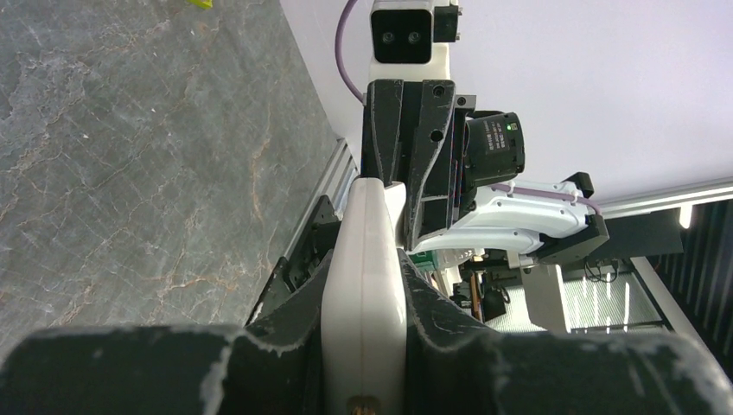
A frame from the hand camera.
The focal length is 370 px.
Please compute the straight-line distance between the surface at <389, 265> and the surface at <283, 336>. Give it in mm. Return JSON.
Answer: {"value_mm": 26}
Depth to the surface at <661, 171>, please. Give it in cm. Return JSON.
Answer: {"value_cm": 74.6}
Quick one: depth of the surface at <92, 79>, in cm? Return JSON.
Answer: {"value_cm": 27.8}
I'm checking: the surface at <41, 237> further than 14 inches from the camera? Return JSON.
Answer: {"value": false}
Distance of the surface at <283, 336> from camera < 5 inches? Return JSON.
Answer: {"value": true}
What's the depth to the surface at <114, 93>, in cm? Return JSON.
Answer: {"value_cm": 29.3}
